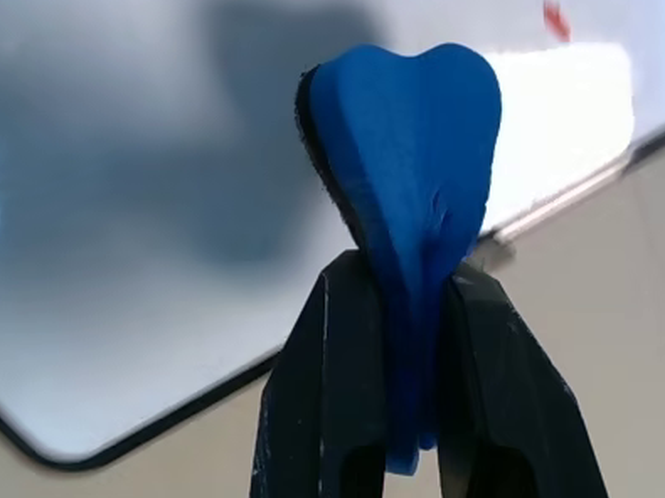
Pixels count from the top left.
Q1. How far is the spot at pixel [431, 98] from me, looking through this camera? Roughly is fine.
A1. 0.10 meters

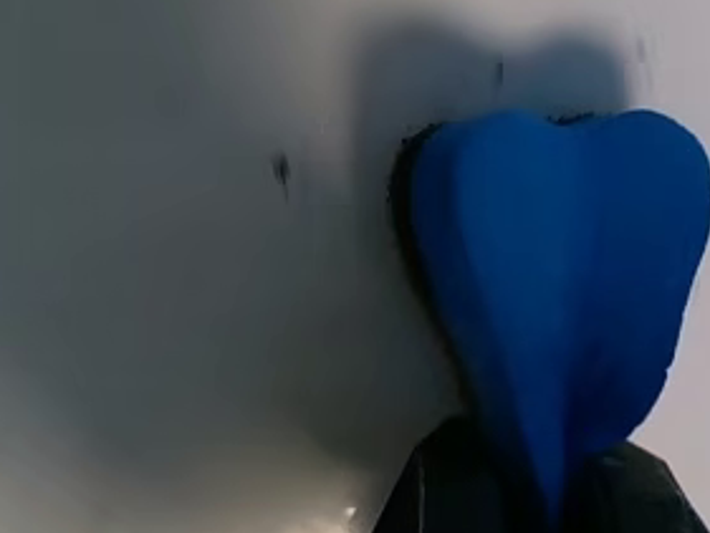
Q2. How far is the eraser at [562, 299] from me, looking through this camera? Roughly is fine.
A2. 0.10 meters

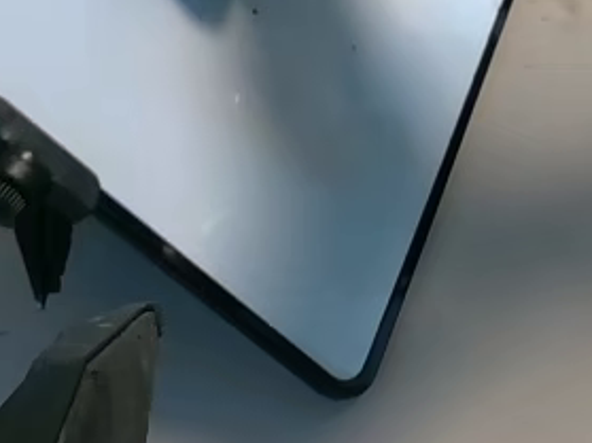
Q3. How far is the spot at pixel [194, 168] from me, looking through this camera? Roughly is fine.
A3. 0.15 meters

